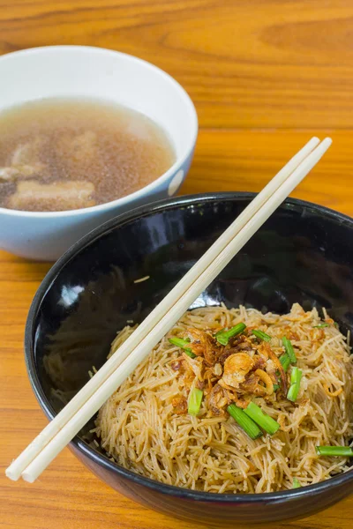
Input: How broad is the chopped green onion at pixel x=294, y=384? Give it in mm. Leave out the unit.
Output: 4
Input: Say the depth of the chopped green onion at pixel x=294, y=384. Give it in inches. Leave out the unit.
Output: 15.6
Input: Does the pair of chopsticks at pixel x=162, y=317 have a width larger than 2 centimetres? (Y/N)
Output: N
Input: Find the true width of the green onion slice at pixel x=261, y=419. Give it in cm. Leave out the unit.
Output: 0.6
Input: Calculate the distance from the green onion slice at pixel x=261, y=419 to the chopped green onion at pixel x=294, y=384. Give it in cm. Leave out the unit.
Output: 2.7
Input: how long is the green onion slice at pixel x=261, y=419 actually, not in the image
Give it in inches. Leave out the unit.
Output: 0.7
